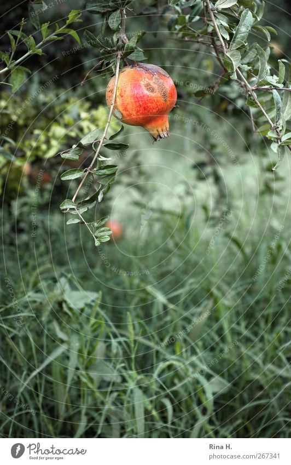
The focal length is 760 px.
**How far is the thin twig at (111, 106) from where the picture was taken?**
I'd estimate 90.1cm.

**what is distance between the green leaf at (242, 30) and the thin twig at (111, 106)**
I get 19.1cm.

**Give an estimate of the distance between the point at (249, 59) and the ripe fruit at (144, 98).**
Close to 25.1cm.

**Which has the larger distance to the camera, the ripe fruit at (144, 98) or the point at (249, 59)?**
It's the point at (249, 59).

